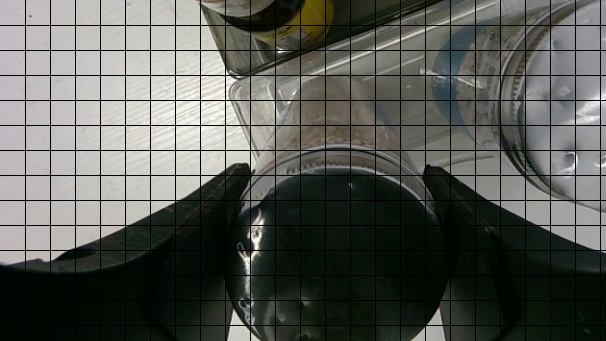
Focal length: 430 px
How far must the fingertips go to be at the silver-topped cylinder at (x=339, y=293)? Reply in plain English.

Looks like 2.2 inches.

